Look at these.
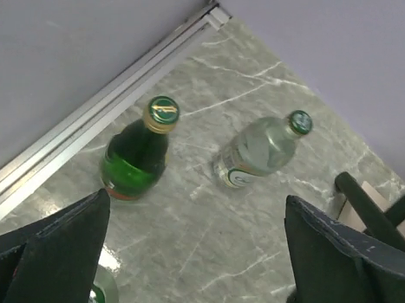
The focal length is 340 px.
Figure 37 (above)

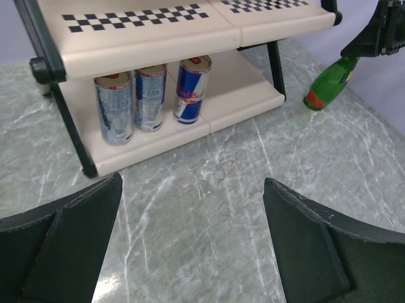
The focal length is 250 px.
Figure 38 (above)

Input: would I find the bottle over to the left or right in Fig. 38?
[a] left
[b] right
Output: b
